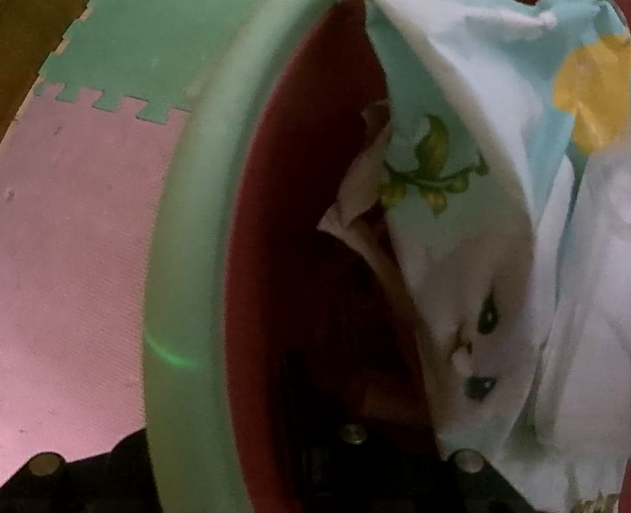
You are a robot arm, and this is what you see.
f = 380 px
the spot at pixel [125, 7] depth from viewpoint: 35.3 centimetres.
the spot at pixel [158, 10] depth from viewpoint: 35.5 centimetres.
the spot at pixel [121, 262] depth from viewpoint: 30.8 centimetres.
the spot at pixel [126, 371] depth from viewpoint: 29.3 centimetres.
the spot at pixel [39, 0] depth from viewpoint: 26.2 centimetres.
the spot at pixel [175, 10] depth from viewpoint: 35.7 centimetres.
